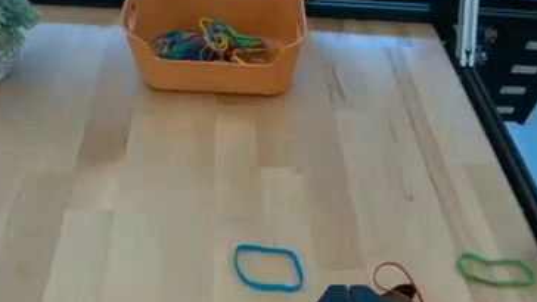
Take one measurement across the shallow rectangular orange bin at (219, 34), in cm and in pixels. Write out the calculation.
Physical size: about 21.4 cm
Opposite edges: (124, 28), (303, 40)
Size in the image = sqrt((303 - 124)^2 + (40 - 28)^2) = 179 px
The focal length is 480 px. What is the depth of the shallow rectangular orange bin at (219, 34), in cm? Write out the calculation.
Depth = focal length * physical size / size in the image = 480 * 21.4 / 179 = 57.4 cm
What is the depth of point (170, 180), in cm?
48.6
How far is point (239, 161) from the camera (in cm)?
51.2
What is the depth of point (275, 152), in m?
0.53
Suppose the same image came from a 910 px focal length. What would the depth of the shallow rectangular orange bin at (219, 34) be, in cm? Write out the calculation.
Depth = focal length * physical size / size in the image = 910 * 21.4 / 179 = 108.8 cm
